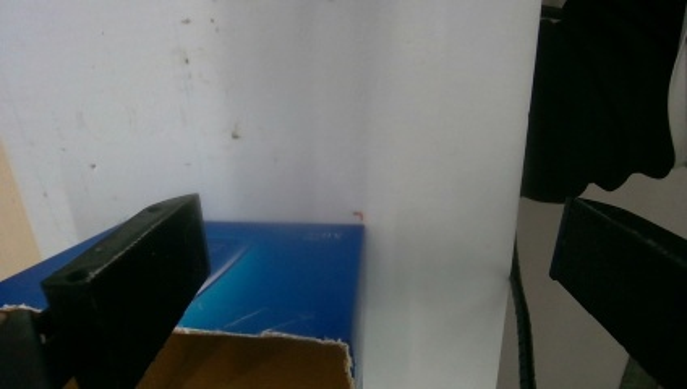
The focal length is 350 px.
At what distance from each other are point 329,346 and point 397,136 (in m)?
0.187

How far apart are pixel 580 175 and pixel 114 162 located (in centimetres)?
51.1

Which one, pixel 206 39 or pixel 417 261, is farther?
pixel 417 261

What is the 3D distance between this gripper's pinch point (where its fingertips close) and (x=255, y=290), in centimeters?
15.0

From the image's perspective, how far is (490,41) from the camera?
11.11 inches

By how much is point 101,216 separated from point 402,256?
314 mm

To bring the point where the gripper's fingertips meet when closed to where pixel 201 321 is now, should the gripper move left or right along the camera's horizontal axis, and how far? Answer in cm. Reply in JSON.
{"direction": "left", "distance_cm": 9.1}

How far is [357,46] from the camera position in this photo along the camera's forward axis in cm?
29.2

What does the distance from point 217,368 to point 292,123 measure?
21.7cm

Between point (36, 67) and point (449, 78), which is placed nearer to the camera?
point (449, 78)

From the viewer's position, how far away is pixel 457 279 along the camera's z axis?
349 millimetres

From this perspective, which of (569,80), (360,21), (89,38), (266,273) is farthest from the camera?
(569,80)

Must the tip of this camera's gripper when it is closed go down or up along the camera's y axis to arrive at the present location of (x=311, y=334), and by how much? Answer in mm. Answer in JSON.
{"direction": "down", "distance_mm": 69}

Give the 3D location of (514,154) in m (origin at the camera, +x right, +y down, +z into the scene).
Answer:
(0.150, -0.035, 0.308)

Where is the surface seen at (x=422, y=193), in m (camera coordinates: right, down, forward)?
(0.072, -0.001, 0.325)

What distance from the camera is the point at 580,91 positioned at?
37.8 cm

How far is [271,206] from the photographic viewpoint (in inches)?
13.48

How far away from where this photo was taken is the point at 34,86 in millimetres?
328

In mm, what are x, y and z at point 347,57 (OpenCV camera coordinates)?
(3, -116, 295)

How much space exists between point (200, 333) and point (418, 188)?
21.4 centimetres

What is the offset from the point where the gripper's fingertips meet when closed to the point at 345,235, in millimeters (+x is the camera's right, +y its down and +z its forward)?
(-8, 29, 202)

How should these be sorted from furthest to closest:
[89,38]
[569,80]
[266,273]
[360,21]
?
[569,80], [89,38], [360,21], [266,273]

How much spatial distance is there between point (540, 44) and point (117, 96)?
442 mm

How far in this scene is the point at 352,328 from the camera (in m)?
0.199

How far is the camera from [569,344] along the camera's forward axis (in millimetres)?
1095

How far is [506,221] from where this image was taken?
327mm

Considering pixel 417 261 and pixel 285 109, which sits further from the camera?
pixel 417 261
